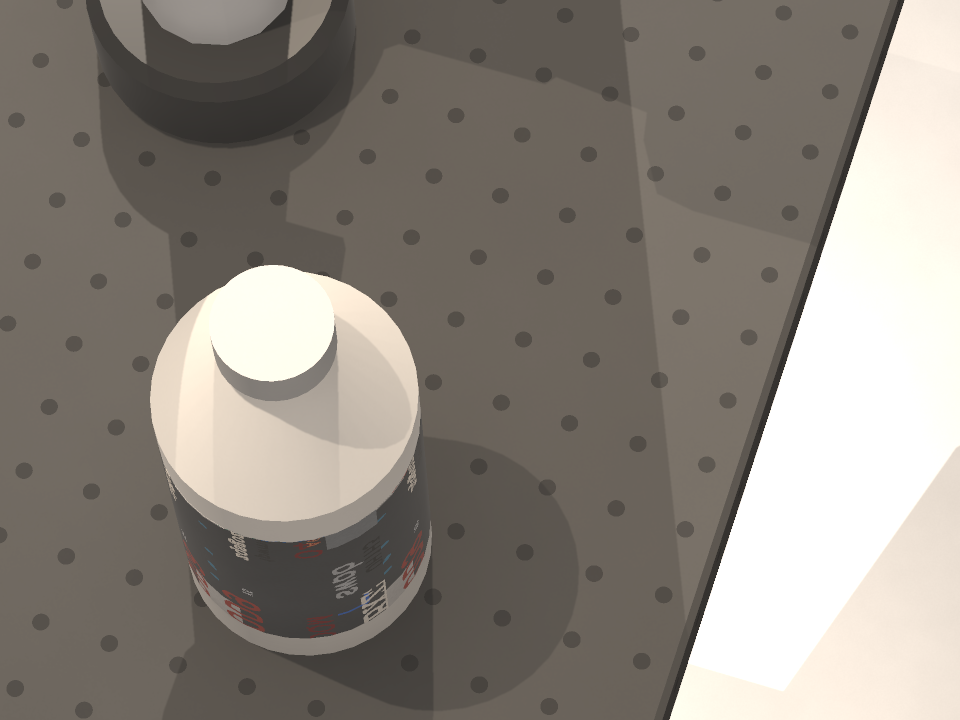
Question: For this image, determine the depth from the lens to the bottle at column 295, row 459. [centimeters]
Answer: Somewhere near 102.1 cm.

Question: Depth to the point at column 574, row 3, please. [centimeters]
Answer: 120.2 cm from the camera.

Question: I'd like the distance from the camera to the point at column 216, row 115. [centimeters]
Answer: Somewhere near 116.7 cm.

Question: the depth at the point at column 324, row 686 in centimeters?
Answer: The camera is 112.8 cm from the point at column 324, row 686.

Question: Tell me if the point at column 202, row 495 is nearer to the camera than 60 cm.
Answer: no

